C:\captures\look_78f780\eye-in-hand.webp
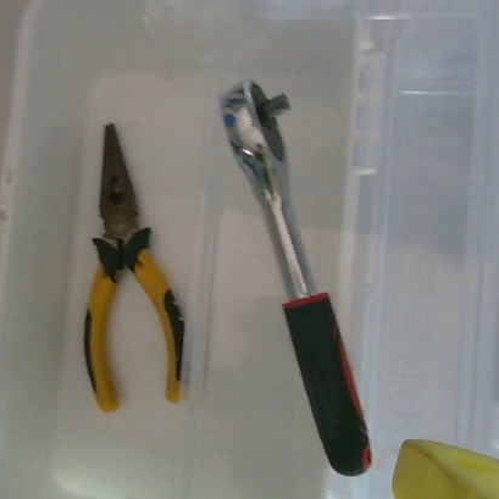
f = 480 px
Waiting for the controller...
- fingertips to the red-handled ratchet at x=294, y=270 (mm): 100
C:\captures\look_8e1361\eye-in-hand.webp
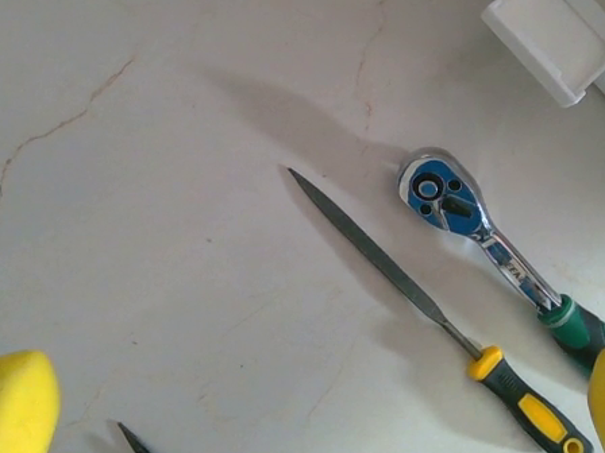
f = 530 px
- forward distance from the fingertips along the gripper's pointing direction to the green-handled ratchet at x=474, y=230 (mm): 123
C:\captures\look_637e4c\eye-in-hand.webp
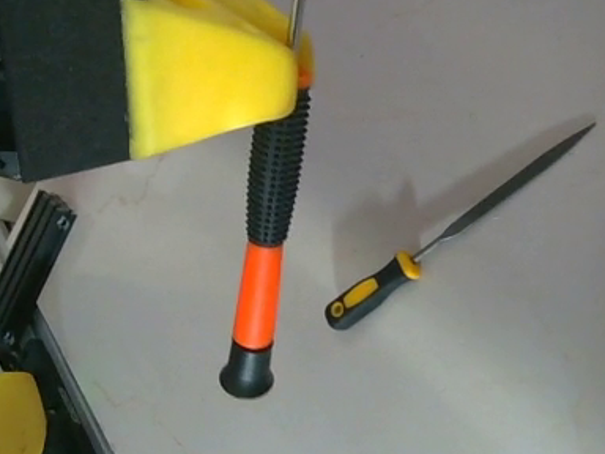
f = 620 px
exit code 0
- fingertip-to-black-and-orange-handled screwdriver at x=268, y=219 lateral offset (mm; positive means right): -20
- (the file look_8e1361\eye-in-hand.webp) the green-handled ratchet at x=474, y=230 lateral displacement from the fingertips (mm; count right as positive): +65
